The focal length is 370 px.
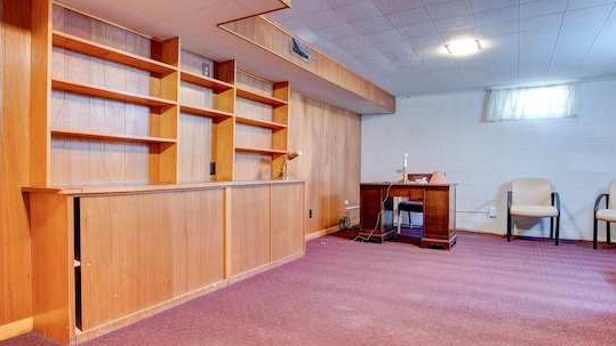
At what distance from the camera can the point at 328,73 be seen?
14.4 feet

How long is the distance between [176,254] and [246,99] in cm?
209

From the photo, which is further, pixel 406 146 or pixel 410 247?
pixel 406 146

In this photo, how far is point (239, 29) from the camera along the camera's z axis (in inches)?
117

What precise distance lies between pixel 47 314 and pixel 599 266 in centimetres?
487

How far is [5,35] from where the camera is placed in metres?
2.15

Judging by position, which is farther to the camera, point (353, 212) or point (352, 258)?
point (353, 212)

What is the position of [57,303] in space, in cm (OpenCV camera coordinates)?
(-144, 75, 207)

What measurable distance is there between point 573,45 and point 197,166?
159 inches

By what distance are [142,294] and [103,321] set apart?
0.93 feet

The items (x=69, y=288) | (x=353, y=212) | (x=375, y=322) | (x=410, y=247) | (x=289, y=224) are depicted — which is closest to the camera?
(x=69, y=288)

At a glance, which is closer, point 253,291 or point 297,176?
point 253,291

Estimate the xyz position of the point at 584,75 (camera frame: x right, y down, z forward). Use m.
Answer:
(3.75, -1.32, 5.25)

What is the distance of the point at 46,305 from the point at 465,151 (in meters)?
5.94

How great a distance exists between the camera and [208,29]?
2.85 m

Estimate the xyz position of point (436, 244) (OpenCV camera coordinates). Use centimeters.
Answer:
(160, 90, 473)

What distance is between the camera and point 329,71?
4420 mm

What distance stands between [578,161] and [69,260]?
20.7 ft

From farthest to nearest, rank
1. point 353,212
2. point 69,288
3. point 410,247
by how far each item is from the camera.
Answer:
point 353,212 > point 410,247 > point 69,288

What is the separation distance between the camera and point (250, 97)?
420 centimetres

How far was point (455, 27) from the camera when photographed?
3558 mm

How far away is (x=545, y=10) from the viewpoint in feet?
10.4

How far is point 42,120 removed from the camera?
2.16 m
